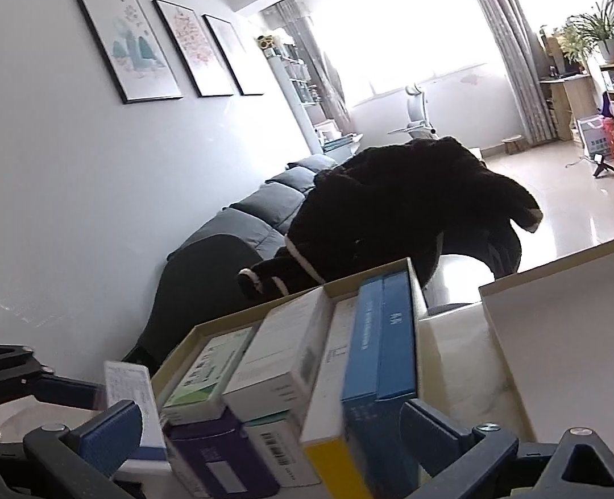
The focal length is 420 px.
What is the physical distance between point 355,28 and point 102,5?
3325 millimetres

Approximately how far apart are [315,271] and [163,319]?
0.557 meters

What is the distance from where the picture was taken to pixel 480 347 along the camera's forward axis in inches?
15.60

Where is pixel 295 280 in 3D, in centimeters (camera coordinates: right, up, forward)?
(-2.7, -7.5, 102.0)

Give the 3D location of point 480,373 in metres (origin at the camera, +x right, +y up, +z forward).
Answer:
(0.163, -0.110, 0.362)

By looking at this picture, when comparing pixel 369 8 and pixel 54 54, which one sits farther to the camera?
pixel 369 8

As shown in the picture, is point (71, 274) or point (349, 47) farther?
point (349, 47)

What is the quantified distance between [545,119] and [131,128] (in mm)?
4266

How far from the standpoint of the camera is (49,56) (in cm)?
121.8

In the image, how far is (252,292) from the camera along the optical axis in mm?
1045

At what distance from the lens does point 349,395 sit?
9.37 inches

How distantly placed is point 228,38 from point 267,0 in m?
0.903

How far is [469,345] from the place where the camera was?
40.9 cm

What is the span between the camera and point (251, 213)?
80.27 inches

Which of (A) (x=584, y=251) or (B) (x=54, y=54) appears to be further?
(B) (x=54, y=54)

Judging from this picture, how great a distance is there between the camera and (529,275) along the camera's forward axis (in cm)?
40.9

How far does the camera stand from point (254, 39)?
12.026ft

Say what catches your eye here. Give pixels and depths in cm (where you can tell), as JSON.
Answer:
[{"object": "empty shallow lid", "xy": [609, 354], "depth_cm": 28.9}, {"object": "held box", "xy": [130, 380]}, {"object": "pale marble table", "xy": [455, 359], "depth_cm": 39.6}, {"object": "packed boxes", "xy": [376, 348], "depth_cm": 27.5}]
